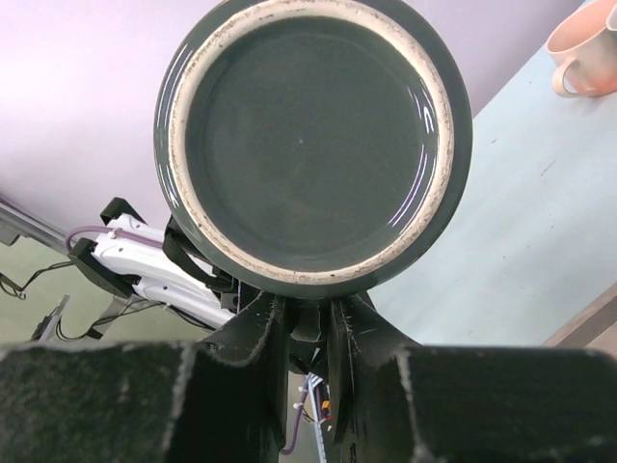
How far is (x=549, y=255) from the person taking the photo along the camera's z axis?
416 mm

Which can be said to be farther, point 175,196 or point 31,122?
point 31,122

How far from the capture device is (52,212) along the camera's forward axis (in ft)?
2.338

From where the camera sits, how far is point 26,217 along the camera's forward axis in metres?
0.702

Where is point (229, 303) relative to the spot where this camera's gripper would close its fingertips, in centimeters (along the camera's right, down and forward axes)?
(-8.5, 5.6, 24.4)

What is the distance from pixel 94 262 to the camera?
1.489 ft

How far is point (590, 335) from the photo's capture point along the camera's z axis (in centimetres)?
33.3

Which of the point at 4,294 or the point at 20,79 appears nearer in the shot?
the point at 20,79

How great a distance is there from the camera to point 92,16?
584 mm

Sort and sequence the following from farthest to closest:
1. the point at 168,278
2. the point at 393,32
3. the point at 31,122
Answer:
the point at 31,122, the point at 168,278, the point at 393,32

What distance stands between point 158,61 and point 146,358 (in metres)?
0.709

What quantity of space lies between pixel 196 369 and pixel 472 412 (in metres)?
0.025

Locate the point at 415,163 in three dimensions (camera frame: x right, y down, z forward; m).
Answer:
(0.025, -0.017, 0.093)

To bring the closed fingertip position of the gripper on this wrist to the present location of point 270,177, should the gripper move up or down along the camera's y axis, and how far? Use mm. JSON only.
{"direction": "up", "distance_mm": 31}

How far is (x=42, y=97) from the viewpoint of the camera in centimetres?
62.5

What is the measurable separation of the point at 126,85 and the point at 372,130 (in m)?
0.676

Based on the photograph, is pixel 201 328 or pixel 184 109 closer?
pixel 184 109

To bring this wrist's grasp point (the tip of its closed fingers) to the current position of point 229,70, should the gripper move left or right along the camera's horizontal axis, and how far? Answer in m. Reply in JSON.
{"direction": "left", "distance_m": 0.019}

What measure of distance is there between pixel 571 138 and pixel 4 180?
0.919 meters

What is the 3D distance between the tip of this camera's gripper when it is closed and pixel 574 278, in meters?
0.352

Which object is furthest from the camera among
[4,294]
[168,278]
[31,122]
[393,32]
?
[4,294]

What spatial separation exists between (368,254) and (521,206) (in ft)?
1.549

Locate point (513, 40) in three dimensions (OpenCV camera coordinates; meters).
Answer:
(0.373, -0.361, 0.694)

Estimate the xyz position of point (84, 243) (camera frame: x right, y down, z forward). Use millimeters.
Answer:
(-272, 11, 445)

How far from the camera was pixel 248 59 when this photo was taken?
0.092 metres

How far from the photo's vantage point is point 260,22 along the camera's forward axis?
0.286 ft

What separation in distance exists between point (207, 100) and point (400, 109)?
4.8 centimetres
